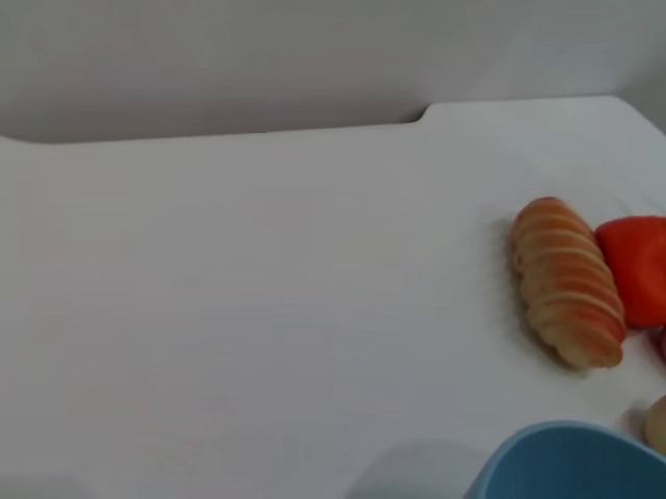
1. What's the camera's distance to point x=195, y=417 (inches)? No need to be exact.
11 inches.
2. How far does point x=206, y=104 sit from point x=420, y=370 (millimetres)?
221 millimetres.
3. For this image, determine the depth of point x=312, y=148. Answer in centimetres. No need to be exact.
45 centimetres.
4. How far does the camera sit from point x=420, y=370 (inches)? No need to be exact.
14 inches.
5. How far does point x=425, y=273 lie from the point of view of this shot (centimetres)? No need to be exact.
41 centimetres.
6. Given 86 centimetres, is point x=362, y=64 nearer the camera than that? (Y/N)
Y.
